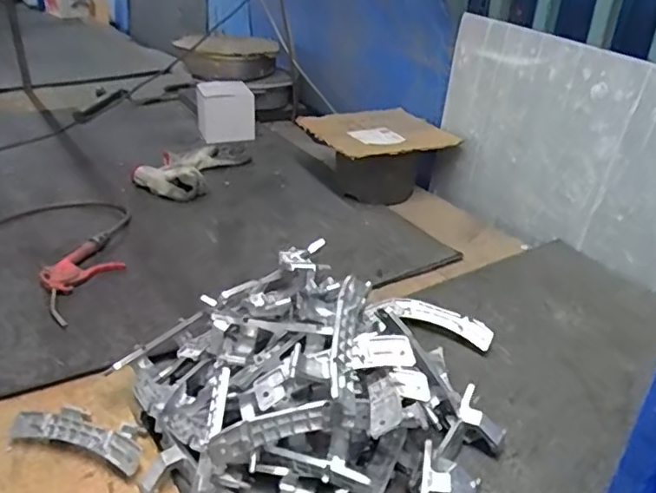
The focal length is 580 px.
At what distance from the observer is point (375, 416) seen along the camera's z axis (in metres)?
0.525

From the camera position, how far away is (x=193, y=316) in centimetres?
75.6

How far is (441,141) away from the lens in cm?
114.4

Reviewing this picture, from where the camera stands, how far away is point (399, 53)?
4.521ft

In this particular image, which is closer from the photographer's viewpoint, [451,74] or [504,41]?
[504,41]

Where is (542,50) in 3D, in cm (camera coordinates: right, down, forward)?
(37.7, -34.4, 101.2)

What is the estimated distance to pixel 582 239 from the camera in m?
1.043

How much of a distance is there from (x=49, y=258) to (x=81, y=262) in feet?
0.250

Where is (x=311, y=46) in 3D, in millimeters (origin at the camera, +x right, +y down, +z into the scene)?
(-42, -518, 1493)

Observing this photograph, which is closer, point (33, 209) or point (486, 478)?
point (486, 478)

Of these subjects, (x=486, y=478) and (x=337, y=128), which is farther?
(x=337, y=128)

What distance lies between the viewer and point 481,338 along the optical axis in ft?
2.619

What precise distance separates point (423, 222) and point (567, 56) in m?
0.390

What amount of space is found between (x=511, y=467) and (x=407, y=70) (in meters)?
1.004

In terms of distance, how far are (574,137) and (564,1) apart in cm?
25.4

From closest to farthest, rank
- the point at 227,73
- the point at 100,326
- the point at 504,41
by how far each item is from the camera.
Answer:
the point at 100,326 → the point at 504,41 → the point at 227,73

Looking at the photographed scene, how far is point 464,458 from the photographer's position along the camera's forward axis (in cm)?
64.5

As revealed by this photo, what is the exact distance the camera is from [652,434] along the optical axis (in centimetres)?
35.1

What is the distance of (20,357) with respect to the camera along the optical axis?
764 mm

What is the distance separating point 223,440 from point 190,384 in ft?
0.423

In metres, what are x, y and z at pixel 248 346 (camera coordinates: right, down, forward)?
(-0.082, 0.104, 0.597)

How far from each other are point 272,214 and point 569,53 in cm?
61.3

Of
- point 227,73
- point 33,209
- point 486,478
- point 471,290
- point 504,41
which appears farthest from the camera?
point 227,73
